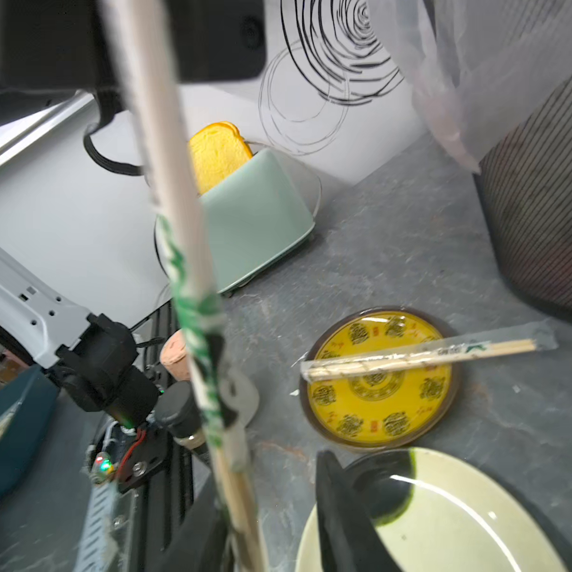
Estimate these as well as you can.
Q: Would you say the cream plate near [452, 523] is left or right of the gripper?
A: right
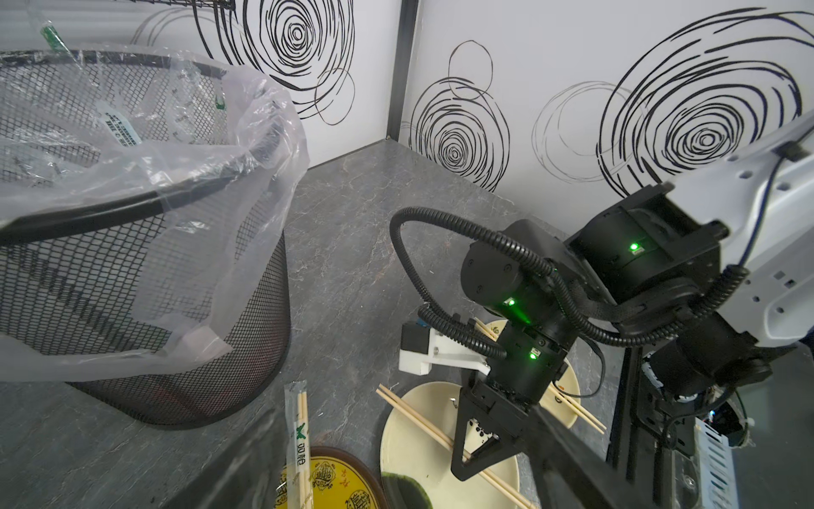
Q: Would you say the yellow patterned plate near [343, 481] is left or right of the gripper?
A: left
